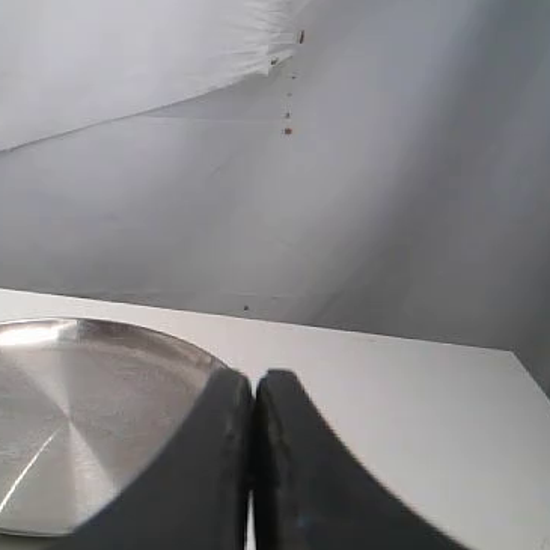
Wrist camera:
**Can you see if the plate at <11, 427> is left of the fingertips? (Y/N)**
Y

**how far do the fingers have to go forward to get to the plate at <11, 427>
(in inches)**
Something like 13.1 inches.

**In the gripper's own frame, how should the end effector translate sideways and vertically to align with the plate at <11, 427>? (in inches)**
Shift 6.1 inches to the left and 8.3 inches down.

